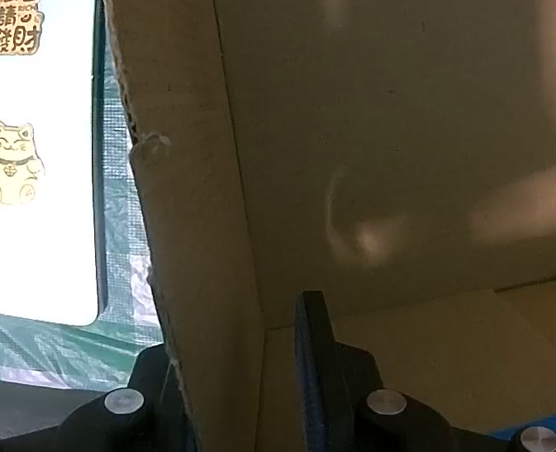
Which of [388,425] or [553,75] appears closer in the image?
[388,425]

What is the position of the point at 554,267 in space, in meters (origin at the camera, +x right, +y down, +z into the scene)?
(0.117, 0.020, 0.192)

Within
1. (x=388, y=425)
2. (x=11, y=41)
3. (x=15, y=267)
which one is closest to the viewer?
(x=388, y=425)

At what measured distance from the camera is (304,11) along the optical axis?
0.168 metres

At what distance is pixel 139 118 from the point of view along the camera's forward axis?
0.071m

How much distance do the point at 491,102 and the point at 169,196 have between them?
142 mm

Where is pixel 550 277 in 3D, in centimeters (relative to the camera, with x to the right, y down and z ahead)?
(11.5, 2.4, 19.3)

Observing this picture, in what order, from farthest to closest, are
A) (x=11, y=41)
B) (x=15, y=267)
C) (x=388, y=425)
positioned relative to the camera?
(x=15, y=267), (x=11, y=41), (x=388, y=425)

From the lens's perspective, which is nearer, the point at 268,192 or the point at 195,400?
the point at 195,400

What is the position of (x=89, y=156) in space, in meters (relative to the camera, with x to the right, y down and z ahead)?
(-0.070, -0.025, 0.179)

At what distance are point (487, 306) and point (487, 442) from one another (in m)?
0.110

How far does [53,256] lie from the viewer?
190 millimetres

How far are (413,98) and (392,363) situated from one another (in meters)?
0.093

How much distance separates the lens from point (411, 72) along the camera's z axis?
0.173m

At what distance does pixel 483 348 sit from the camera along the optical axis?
15.2 cm

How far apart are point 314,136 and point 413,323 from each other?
3.02 inches

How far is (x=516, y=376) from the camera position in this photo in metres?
0.133

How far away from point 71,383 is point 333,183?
5.68 inches

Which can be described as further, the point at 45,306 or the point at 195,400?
the point at 45,306

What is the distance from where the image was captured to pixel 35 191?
0.183 m

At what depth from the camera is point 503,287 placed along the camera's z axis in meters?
0.194

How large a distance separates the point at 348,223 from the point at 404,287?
0.035m

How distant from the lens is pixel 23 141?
0.177m
